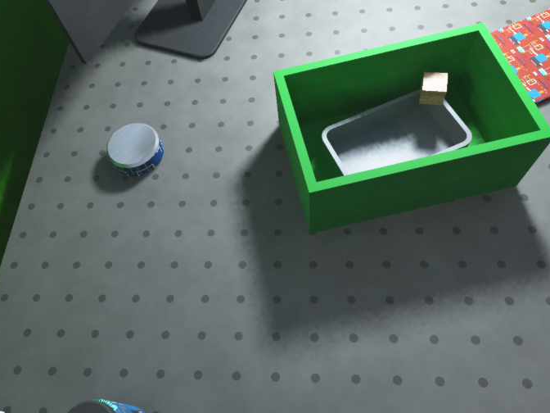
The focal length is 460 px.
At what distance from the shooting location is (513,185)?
66.3 cm

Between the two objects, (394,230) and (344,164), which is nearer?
(394,230)

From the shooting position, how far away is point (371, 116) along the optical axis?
696 mm

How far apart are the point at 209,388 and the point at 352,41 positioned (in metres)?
0.615

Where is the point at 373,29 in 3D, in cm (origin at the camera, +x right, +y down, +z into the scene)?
(17.6, -31.4, 82.9)

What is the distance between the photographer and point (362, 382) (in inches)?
22.12

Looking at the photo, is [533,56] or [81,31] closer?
[81,31]

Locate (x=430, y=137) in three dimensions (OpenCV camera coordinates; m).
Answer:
(0.235, -0.105, 0.708)

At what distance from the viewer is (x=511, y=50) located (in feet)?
2.522

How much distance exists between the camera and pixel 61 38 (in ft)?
3.362

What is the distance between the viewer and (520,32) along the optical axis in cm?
78.5

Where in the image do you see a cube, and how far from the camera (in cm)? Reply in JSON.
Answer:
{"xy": [433, 88], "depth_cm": 66.0}

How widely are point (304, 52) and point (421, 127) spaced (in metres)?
0.249

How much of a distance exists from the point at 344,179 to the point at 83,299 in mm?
395

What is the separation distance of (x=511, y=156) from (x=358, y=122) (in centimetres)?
21.1

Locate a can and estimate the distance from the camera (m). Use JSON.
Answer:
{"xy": [135, 150], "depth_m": 0.704}

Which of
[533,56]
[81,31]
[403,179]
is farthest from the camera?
[533,56]

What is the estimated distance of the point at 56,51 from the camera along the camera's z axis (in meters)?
1.003

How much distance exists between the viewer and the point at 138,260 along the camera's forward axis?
2.156 ft

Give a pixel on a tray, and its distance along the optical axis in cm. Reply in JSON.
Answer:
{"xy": [392, 135], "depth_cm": 71.5}
